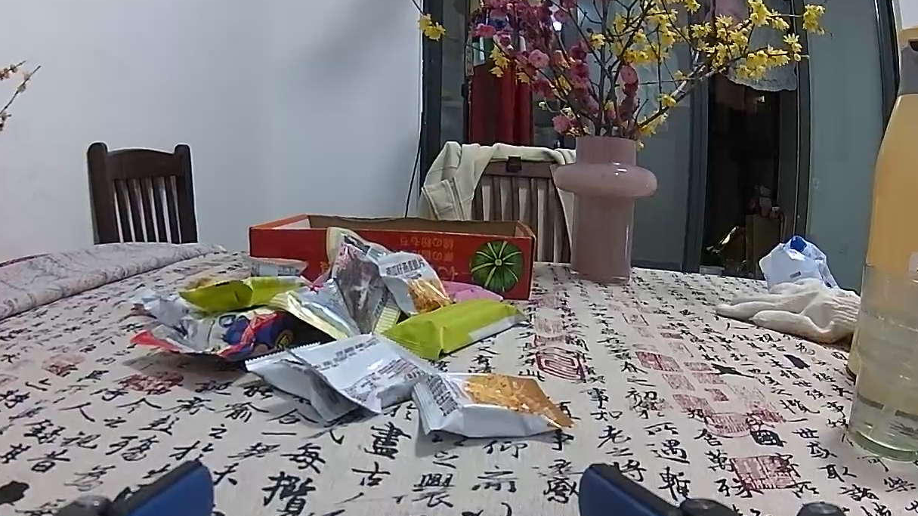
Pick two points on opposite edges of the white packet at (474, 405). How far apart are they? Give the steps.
Physical size ≈ 8.2 cm
Opposite edges: (416, 404), (559, 408)
Size in pixels = √((559 - 416)² + (408 - 404)²) = 143 px
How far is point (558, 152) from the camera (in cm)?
150.4
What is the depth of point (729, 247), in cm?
294.5
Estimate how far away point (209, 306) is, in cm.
39.6
